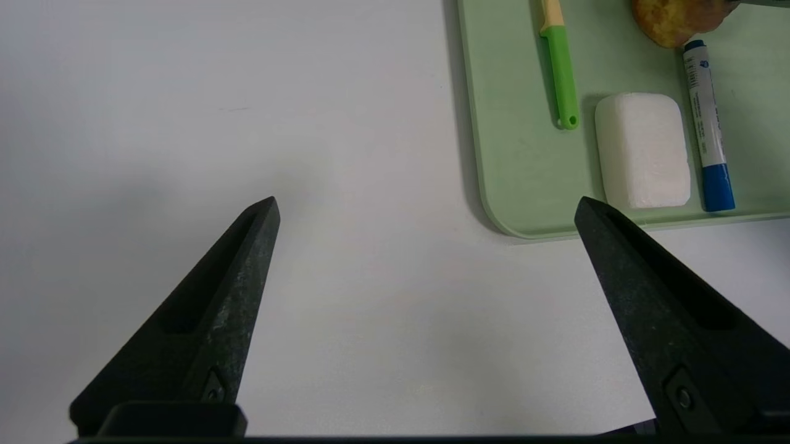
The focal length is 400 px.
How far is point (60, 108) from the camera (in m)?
0.21
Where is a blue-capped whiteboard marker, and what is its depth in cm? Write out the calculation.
Position in the image: (717, 189)
Edge pixels: (696, 40), (720, 210)
Size in pixels = √((720 − 696)² + (210 − 40)²) = 172 px
Physical size ≈ 14.3 cm
Depth = focal length × physical size / size in pixels = 400 × 14.3 / 172 = 33.3 cm
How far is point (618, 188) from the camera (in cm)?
28.9
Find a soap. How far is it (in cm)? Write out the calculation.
Position in the image: (640, 134)
Edge pixels: (635, 93), (650, 207)
Size in pixels = √((650 − 635)² + (207 − 93)²) = 115 px
Physical size ≈ 8.5 cm
Depth = focal length × physical size / size in pixels = 400 × 8.5 / 115 = 29.6 cm
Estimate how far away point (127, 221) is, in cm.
21.6
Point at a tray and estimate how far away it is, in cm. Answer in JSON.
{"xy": [539, 170], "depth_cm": 28.9}
